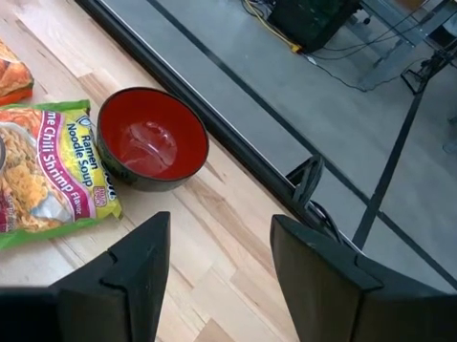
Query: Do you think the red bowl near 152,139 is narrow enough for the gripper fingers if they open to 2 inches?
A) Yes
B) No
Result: B
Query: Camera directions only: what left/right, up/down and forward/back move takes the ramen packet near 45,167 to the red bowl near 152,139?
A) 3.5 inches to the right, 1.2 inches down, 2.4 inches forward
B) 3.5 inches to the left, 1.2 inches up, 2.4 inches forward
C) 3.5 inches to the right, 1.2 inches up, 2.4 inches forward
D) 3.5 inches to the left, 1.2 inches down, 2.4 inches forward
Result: C
